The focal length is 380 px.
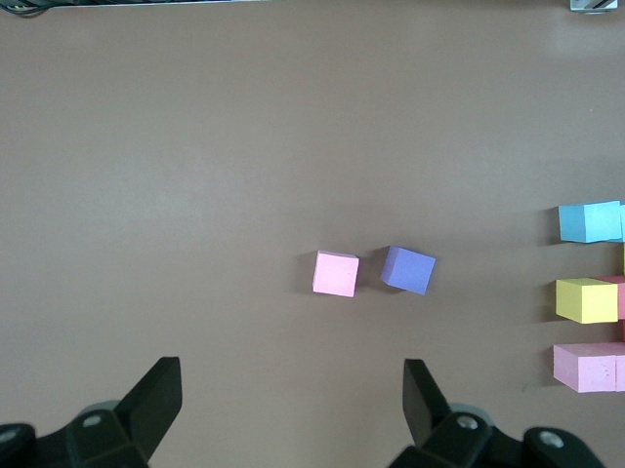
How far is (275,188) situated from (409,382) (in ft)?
1.70

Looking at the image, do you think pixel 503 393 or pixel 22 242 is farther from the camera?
pixel 503 393

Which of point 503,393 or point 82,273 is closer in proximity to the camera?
point 82,273

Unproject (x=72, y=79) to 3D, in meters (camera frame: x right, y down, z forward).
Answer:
(-0.393, -0.257, 0.607)

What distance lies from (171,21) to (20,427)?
2.188ft

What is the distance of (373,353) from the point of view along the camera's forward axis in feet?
2.14

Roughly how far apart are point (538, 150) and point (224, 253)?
56.8 centimetres

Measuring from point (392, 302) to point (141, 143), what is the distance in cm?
49.6

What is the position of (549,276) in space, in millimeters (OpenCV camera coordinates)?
(412, 67, 662)

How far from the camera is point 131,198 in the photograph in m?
0.62

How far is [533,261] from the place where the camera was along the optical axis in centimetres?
65.9

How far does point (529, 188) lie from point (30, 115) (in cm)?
84.1

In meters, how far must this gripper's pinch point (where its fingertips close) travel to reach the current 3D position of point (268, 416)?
0.55

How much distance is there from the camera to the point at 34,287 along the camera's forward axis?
620 millimetres

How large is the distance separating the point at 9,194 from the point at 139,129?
0.24m

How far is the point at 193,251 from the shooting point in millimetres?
630

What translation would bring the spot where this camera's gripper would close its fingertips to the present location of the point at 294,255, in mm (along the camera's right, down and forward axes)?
(-25, -32, 473)

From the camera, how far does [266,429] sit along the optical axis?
65.0 centimetres

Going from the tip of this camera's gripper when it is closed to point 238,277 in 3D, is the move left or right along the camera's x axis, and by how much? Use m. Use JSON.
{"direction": "left", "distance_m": 0.118}

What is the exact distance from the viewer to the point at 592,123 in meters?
0.65

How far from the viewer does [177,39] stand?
0.61m

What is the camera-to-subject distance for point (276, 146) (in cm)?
62.7

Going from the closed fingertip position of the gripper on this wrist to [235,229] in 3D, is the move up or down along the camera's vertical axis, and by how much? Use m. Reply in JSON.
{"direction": "up", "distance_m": 0.077}

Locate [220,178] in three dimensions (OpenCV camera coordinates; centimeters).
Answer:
(-15.8, -9.8, 62.6)
